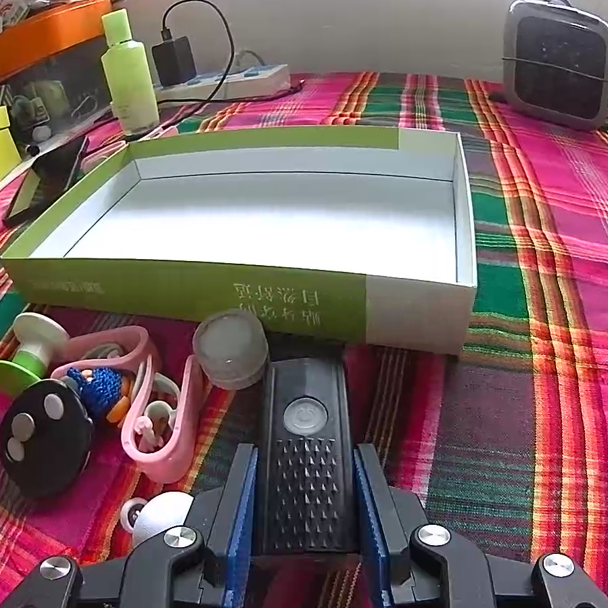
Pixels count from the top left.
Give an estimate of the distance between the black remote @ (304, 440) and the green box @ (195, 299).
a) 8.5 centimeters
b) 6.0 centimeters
a)
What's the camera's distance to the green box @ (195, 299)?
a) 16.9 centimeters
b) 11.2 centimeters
a)
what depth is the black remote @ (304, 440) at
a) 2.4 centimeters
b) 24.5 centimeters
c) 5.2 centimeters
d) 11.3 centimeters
d)
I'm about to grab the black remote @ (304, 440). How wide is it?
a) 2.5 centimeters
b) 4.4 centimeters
a)
